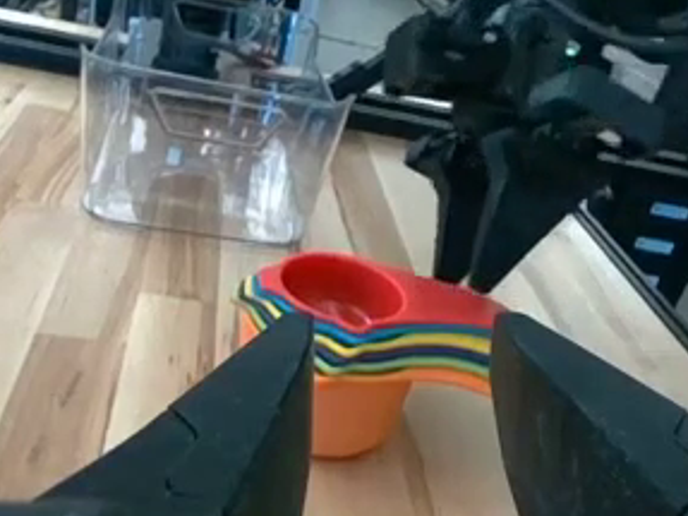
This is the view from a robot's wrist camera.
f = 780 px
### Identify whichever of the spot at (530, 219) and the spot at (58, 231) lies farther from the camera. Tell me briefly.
the spot at (58, 231)

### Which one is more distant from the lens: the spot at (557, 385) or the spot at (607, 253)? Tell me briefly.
It's the spot at (607, 253).

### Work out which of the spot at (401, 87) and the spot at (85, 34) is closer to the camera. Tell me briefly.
Closer: the spot at (401, 87)

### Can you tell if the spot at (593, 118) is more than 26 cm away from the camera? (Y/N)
Y

